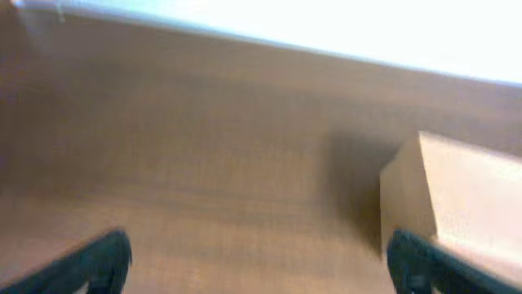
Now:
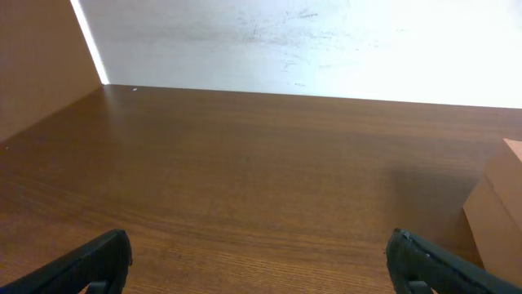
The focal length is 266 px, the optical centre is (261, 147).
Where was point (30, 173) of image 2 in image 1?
out of view
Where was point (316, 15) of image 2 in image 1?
out of view
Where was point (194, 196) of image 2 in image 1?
[150, 162]
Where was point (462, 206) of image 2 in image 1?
[379, 174]
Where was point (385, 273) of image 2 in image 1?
[311, 230]
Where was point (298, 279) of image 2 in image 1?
[244, 239]
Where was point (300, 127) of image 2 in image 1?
[254, 81]
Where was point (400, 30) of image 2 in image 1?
out of view
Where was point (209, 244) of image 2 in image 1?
[168, 211]
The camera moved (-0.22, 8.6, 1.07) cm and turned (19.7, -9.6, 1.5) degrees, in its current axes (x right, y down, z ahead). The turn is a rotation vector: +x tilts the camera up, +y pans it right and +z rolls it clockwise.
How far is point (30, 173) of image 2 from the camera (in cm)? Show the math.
Same point in image 1: out of view, so can't triangulate
Depth: about 39.4 cm
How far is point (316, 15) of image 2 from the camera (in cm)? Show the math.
Same point in image 1: out of view, so can't triangulate
Depth: about 52.6 cm
